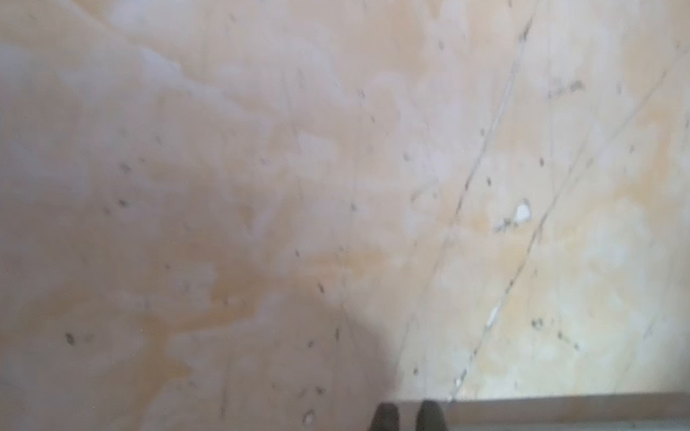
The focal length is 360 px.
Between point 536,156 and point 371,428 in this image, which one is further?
point 536,156

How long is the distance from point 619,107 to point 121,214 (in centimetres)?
16.1

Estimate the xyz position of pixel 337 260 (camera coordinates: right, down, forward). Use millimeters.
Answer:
(-1, 12, 108)

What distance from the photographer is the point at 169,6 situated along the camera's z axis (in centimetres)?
10.8

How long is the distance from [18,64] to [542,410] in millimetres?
173

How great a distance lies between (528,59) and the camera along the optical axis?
0.12 meters

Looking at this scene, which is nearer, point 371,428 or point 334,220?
point 371,428

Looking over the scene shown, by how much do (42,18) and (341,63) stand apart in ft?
0.24

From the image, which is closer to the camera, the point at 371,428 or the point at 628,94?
the point at 371,428

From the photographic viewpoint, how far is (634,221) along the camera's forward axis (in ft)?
0.38

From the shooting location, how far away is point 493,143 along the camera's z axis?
0.373ft

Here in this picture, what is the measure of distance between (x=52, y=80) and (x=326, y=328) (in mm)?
91

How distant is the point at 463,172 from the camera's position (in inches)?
4.43

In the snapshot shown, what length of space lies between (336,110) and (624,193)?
0.11 m

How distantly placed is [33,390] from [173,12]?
95 mm

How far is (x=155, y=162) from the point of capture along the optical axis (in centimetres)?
10.6

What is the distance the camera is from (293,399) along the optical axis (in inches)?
4.18

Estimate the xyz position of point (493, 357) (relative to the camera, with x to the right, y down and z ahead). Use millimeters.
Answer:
(48, 43, 111)

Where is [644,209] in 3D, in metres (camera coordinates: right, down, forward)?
(0.110, -0.002, 0.117)

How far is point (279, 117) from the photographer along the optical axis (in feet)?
0.36

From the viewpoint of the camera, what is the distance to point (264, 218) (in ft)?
0.35
